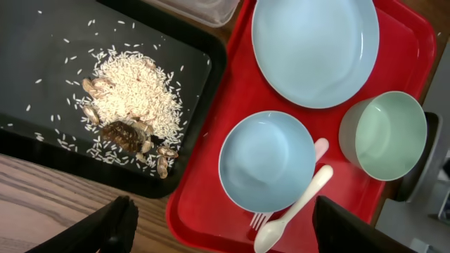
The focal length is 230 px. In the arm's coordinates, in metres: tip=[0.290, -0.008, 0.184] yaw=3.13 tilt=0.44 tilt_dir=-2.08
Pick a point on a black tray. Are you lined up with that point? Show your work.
Black tray: at (42, 42)
Where the gripper would land: (192, 147)
Gap right in the picture ~ -0.156 m
Gap up in the picture ~ 0.110 m
Picture right, in the arm's axes = (cos(yaw), sin(yaw)) = (cos(3.13), sin(3.13)) = (-1.000, 0.012)
Picture up, in the arm's axes = (-sin(yaw), cos(yaw)) = (-0.012, -1.000)
Move = gap right * picture right + gap up * picture up = -0.156 * (-1.000, 0.012) + 0.110 * (-0.012, -1.000) = (0.155, -0.112) m
Target = tip + move = (0.290, -0.008) + (0.155, -0.112) = (0.445, -0.120) m
Length of the move = sqrt(0.155**2 + (-0.112)**2) = 0.191 m
Lined up (within 0.02 m)? 0.191 >= 0.02, so no
